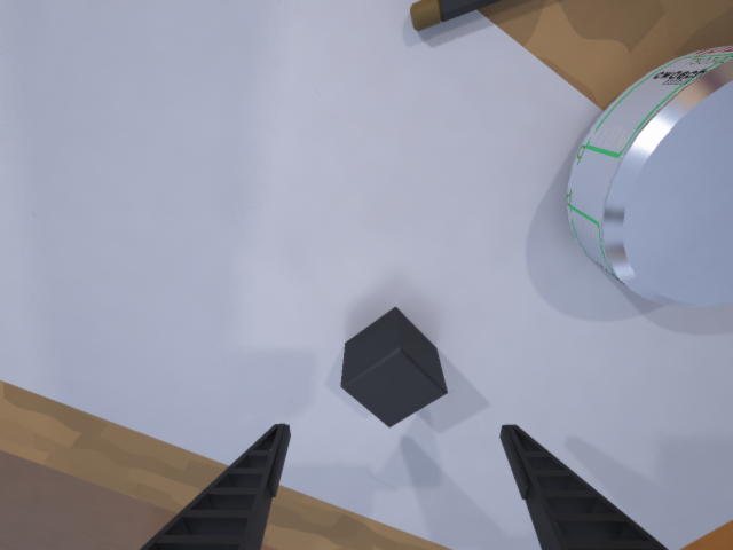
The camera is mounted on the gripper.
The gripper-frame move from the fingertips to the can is 8 centimetres to the right, 8 centimetres up and 2 centimetres forward.
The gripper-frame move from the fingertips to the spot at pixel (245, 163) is 6 centimetres to the left, 8 centimetres up and 5 centimetres forward.
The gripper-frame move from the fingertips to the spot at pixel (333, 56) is 2 centimetres to the left, 12 centimetres up and 5 centimetres forward.
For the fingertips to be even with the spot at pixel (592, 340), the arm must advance 6 centimetres.
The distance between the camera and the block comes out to 15 centimetres.
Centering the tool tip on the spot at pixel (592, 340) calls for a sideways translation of 10 centimetres to the right.
